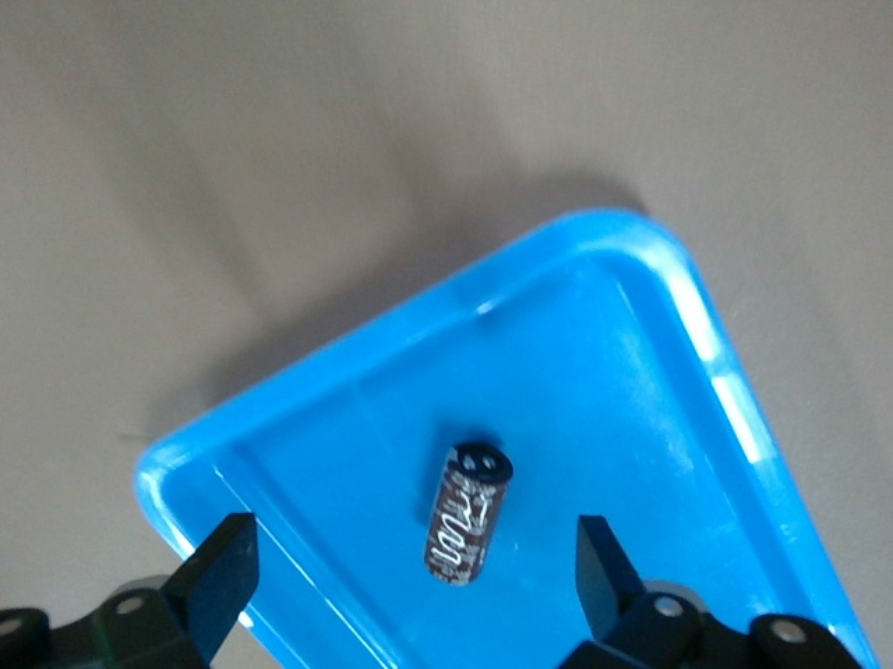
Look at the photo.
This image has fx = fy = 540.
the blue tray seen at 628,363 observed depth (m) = 0.23
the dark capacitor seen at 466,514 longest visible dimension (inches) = 3
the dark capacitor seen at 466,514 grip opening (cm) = 3
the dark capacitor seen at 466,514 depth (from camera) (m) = 0.23
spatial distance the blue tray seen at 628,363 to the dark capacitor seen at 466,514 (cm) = 9
